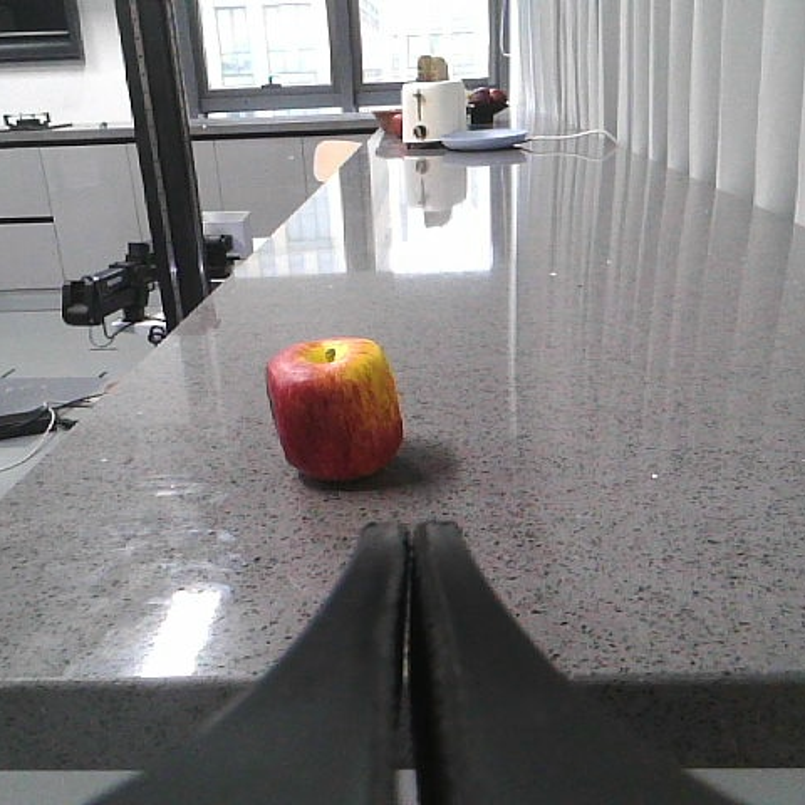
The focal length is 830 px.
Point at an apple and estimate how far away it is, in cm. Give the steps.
Location: (332, 408)
Opposite edges: (322, 340), (350, 479)
Size in pixels = √((350 − 322)² + (479 − 340)²) = 142 px
Real size ≈ 7.5 cm
Depth = focal length × real size / size in pixels = 830 × 7.5 / 142 = 43.8 cm
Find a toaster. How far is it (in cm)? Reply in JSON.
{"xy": [430, 109], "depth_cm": 220.7}
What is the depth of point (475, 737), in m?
0.070
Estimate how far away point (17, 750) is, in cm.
30.2
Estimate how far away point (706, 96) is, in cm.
137.7
